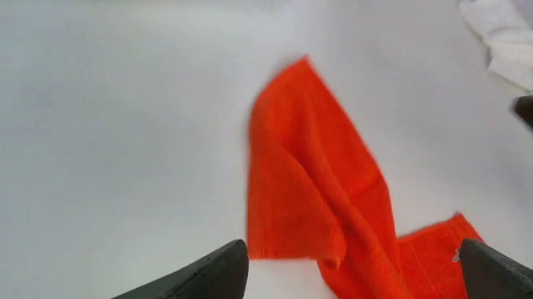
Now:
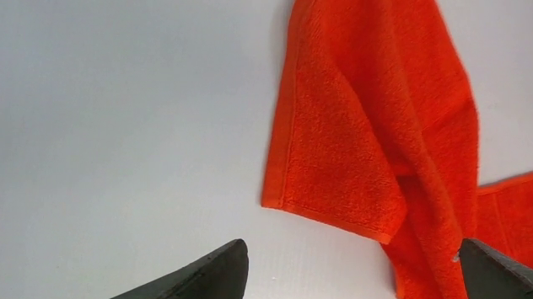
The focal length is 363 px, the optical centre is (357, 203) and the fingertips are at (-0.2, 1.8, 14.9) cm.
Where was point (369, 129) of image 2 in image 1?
[313, 191]
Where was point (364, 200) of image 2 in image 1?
[318, 239]
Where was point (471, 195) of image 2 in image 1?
[393, 241]
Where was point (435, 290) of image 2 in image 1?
out of view
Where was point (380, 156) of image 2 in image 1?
[323, 208]
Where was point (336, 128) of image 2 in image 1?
[292, 192]
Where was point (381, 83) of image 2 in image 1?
[315, 161]
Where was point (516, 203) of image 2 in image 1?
[429, 247]
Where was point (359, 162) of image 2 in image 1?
[311, 214]
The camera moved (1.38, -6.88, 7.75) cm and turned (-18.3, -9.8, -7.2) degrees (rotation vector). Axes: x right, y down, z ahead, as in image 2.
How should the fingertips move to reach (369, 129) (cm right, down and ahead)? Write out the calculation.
In image 1: (313, 191)
Lens distortion: small
With the camera's turn undone = (313, 191) rotated by (18.3, 9.8, 7.2) degrees = (384, 68)
Disparity in y = 68 − 129 = -61 px
Pixels from centre = 68 − 203 = -135 px
Depth = (focal length × move down − pixels from centre × move ahead) ÷ disparity = (363 × (-6.88) − (-135) × 7.75) ÷ (-61) = (-2497.44 − (-1046.25)) ÷ (-61) = -1451.19 ÷ (-61) = 23.8 cm
Right of the camera = (x − centre x) × depth ÷ focal length = (369 − 357) × 23.8 ÷ 363 = 0.8 cm
Down from the camera = (y − centre y) × depth ÷ focal length = (129 − 203) × 23.8 ÷ 363 = -4.9 cm
From the fingertips = (right, down, depth) − fingertips = (0.8, -4.9, 23.8) − (-0.2, 1.8, 14.9) = (1.0, -6.7, 8.9) cm
Is that point where the fingertips would close? no
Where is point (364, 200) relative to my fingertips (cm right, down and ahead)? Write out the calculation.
In image 1: (318, 239)
Lens distortion: small
With the camera's turn undone = (318, 239) rotated by (18.3, 9.8, 7.2) degrees = (384, 120)
Disparity in y = 120 − 200 = -80 px
Pixels from centre = 120 − 203 = -83 px
Depth = (focal length × move down − pixels from centre × move ahead) ÷ disparity = (363 × (-6.88) − (-83) × 7.75) ÷ (-80) = (-2497.44 − (-643.25)) ÷ (-80) = -1854.19 ÷ (-80) = 23.2 cm
Right of the camera = (x − centre x) × depth ÷ focal length = (364 − 357) × 23.2 ÷ 363 = 0.4 cm
Down from the camera = (y − centre y) × depth ÷ focal length = (200 − 203) × 23.2 ÷ 363 = -0.2 cm
From the fingertips = (right, down, depth) − fingertips = (0.4, -0.2, 23.2) − (-0.2, 1.8, 14.9) = (0.6, -2.0, 8.3) cm
Is that point where the fingertips would close? no
